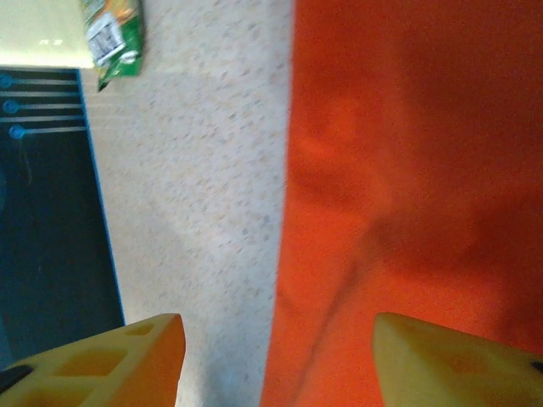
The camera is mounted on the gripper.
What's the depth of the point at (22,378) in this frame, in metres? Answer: Roughly 0.060 m.
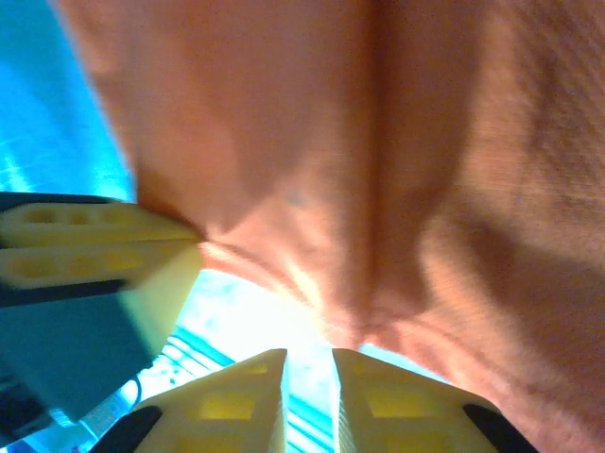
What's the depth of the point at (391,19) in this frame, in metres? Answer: Roughly 0.070 m.
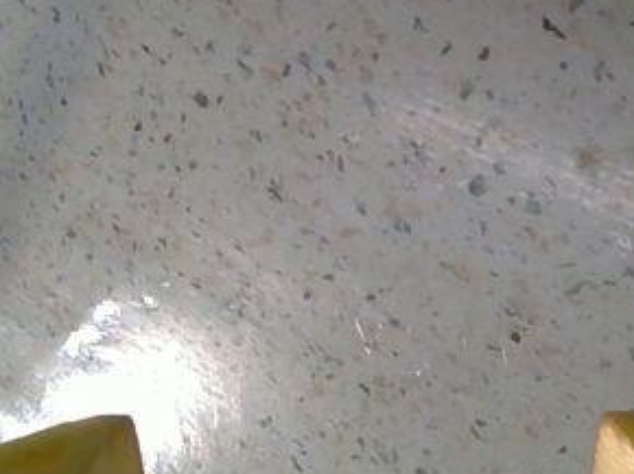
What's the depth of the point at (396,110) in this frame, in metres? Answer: Roughly 0.143 m.
